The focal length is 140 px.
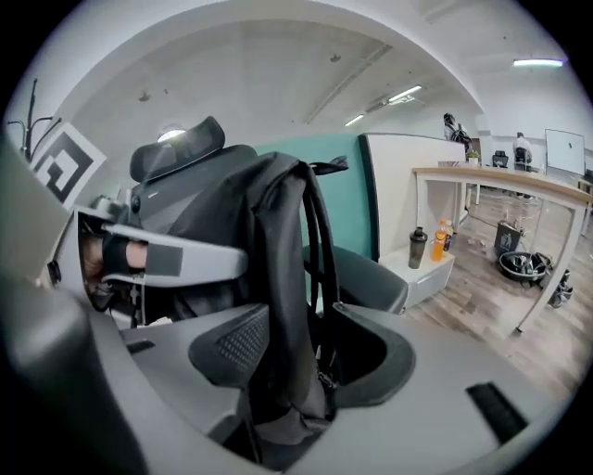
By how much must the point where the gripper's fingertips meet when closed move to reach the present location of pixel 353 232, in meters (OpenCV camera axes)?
(0.303, -0.072, 0.646)

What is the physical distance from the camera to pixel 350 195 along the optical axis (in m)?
0.682

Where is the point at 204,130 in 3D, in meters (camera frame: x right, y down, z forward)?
(-0.324, -0.356, 0.351)

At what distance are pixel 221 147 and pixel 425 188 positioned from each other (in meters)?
1.131

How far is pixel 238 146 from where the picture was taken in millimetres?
406

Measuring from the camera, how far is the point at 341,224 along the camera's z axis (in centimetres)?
70.9

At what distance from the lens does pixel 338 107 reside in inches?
149.94

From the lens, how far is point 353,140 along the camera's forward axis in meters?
0.603

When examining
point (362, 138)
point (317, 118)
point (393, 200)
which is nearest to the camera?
point (362, 138)

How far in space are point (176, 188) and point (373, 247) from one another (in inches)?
40.36

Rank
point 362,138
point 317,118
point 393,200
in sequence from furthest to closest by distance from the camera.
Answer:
point 317,118 > point 393,200 > point 362,138

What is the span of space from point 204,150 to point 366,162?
2.359 feet

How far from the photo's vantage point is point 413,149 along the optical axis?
654 millimetres

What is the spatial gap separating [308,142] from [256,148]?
22.5 cm

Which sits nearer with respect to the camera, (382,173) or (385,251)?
(382,173)

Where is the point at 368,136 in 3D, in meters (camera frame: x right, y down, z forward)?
(0.333, -0.486, 0.565)

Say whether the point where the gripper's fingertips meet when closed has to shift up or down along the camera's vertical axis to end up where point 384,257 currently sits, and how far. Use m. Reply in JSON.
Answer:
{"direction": "down", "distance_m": 0.082}

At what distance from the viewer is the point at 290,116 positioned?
3.868 m

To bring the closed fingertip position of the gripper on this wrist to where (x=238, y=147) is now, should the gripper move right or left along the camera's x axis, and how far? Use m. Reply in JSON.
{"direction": "left", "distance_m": 0.201}

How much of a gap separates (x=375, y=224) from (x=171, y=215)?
37.66 inches

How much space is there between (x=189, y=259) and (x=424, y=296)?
104.5 centimetres

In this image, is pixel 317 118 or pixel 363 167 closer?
pixel 363 167

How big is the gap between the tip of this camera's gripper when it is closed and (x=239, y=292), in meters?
0.051

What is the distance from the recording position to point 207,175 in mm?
388

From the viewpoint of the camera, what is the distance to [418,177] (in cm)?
69.3

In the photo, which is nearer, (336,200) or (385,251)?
(336,200)

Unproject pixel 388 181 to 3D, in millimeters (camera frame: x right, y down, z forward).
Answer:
(484, -299, 667)
